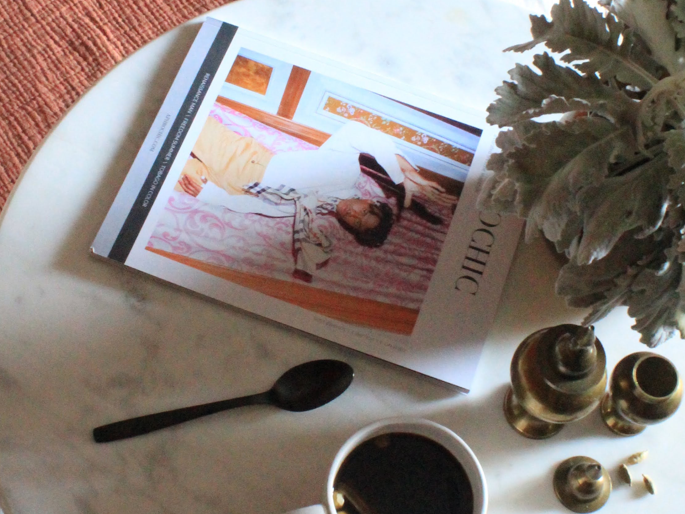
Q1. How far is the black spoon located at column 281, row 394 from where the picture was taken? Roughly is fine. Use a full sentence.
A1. From where the picture was taken, the black spoon located at column 281, row 394 is about 0.82 meters away.

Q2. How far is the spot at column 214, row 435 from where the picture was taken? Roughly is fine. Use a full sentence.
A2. From where the picture was taken, the spot at column 214, row 435 is about 0.82 meters away.

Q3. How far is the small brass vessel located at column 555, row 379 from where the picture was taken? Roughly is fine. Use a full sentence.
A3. From where the picture was taken, the small brass vessel located at column 555, row 379 is about 0.81 meters away.

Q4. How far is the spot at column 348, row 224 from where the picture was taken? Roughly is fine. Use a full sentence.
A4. From where the picture was taken, the spot at column 348, row 224 is about 0.90 meters away.

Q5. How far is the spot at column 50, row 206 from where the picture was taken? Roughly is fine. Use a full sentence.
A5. From where the picture was taken, the spot at column 50, row 206 is about 0.90 meters away.

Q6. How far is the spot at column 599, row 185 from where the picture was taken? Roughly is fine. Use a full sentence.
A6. From where the picture was taken, the spot at column 599, row 185 is about 0.72 meters away.

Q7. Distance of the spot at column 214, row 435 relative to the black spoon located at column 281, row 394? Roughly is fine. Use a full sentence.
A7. A straight line from the black spoon located at column 281, row 394 to the spot at column 214, row 435 would be 0.05 meters long.

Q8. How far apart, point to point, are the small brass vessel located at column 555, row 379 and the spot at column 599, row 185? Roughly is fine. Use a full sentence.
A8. The distance from the small brass vessel located at column 555, row 379 to the spot at column 599, row 185 is 0.16 meters.

